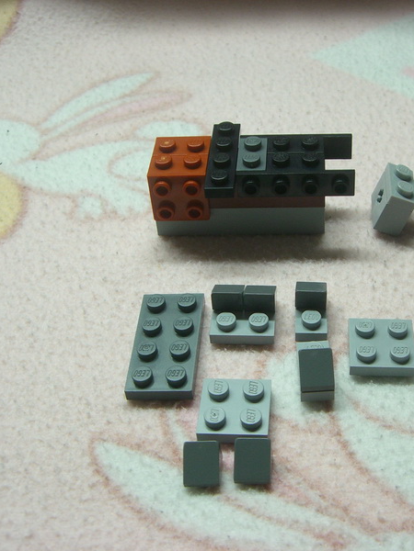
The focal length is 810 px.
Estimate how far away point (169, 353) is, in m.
0.200
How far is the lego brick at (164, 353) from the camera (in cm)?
20.2
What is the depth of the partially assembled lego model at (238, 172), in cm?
23.2
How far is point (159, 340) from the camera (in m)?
0.200
